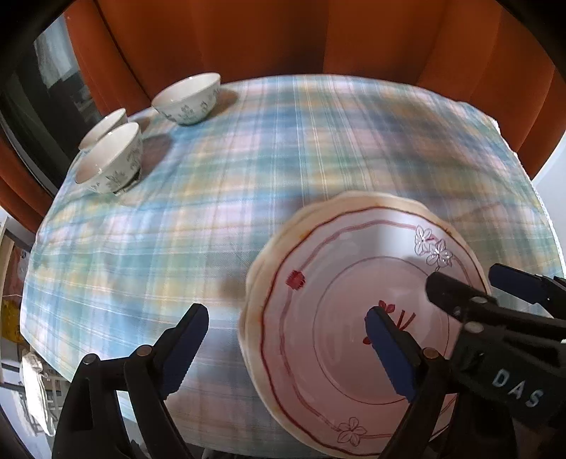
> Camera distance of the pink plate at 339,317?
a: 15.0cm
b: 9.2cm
a: 15.0cm
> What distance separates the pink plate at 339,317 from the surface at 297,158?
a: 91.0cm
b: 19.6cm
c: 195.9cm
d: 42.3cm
b: 19.6cm
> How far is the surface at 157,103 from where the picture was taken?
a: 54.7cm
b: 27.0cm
b: 27.0cm
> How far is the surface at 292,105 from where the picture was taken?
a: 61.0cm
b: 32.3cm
b: 32.3cm
